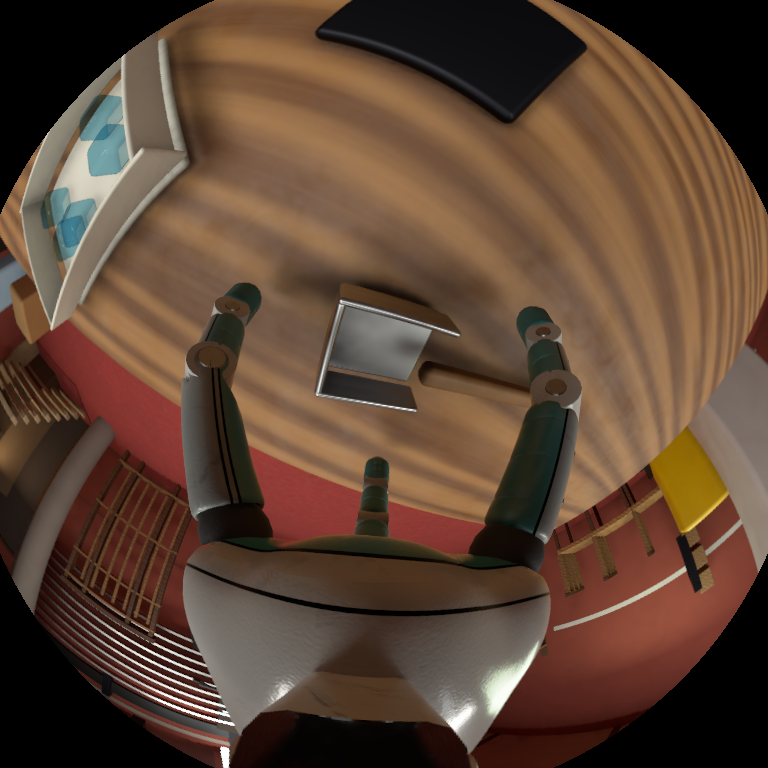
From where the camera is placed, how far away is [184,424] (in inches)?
2.04

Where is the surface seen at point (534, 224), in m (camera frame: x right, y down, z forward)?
(0.083, -0.089, 0.103)

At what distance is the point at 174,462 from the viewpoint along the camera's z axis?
1.793m

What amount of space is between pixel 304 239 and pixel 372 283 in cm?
4.5

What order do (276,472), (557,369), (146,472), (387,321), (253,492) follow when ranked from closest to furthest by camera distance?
(253,492) → (557,369) → (387,321) → (276,472) → (146,472)

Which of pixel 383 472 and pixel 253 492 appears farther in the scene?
pixel 383 472

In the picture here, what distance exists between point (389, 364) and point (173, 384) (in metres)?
0.204

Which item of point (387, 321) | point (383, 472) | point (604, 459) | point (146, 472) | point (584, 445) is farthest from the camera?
point (146, 472)

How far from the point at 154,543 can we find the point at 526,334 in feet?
10.753

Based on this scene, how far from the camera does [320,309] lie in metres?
0.141

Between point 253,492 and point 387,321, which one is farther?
point 387,321

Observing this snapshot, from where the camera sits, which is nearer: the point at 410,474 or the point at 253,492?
the point at 253,492

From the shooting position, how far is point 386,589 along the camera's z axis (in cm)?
2.2

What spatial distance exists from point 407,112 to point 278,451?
275 mm

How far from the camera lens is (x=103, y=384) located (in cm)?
124.7

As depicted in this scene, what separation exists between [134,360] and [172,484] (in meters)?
3.315

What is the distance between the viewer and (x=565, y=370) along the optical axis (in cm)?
7.0

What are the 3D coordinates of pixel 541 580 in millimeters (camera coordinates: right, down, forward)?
(32, 40, 33)

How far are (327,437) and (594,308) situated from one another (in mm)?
232

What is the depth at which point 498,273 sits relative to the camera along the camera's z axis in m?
0.123

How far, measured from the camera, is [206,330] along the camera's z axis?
74 mm

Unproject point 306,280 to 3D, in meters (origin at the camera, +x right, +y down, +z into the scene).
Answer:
(-0.044, -0.059, 0.131)

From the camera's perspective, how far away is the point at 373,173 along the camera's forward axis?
9.5cm
